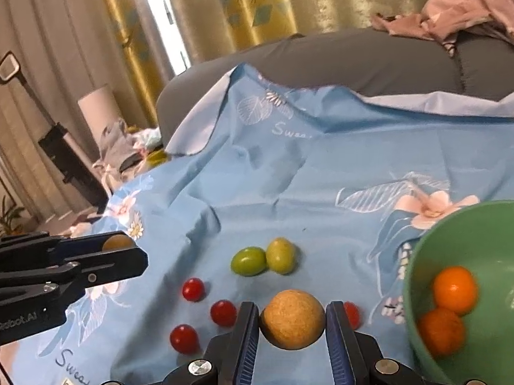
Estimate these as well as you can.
The estimated width of the yellow-green fruit seen at (292, 319) is 2.4 cm.
Seen from the camera, the yellow-green fruit seen at (292, 319) lies at a depth of 11.0 cm.
Seen from the camera, the green fruit seen at (248, 262) lies at a depth of 34.0 cm.
